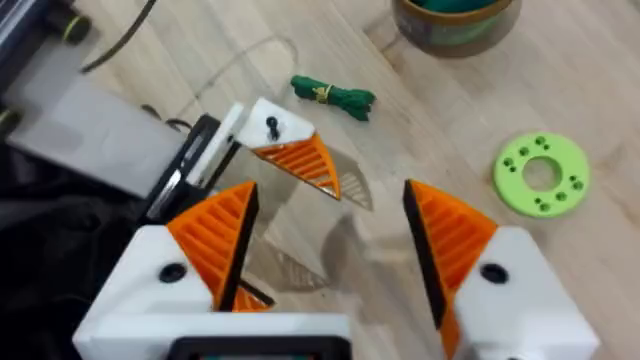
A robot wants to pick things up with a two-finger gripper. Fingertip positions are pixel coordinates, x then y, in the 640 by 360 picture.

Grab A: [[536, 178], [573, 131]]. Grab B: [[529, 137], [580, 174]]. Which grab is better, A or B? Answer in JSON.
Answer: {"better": "A", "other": "too_narrow"}

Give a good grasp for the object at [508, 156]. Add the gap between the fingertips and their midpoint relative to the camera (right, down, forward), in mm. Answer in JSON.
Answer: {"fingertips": [[530, 231], [531, 170]], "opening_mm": 65, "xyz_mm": [221, 28, 391]}

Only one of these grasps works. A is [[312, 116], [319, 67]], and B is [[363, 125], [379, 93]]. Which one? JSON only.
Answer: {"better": "A", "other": "slips"}

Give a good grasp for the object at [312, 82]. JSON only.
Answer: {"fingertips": [[328, 113], [338, 80]]}

